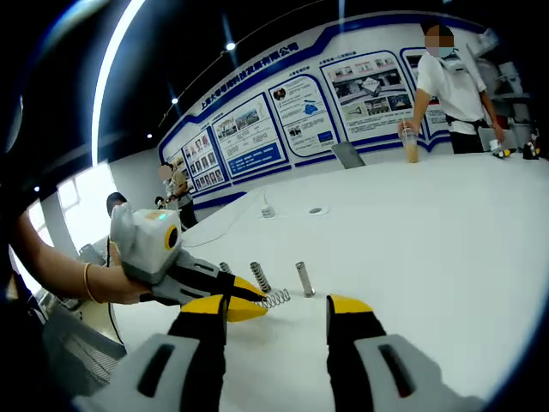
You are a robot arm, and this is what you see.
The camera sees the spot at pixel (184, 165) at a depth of 3.62 m.
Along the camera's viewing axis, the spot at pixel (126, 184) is 3.35 m out.
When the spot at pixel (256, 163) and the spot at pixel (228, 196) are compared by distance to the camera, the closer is the spot at pixel (256, 163).
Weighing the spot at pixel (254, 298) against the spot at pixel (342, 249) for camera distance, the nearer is the spot at pixel (254, 298).
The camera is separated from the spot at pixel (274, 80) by 1.94 m.
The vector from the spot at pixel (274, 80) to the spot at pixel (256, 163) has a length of 1.30 m.
